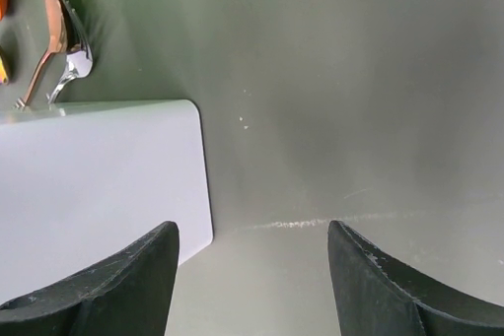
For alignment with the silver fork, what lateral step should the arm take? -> left: 117 mm
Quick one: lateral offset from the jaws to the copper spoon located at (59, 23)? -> left: 124 mm
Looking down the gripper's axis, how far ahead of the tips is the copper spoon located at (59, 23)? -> 151 mm
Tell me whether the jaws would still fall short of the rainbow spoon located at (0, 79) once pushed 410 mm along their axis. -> no
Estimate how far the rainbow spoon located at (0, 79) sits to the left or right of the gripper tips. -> left: 213 mm
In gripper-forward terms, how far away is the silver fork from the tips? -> 141 mm
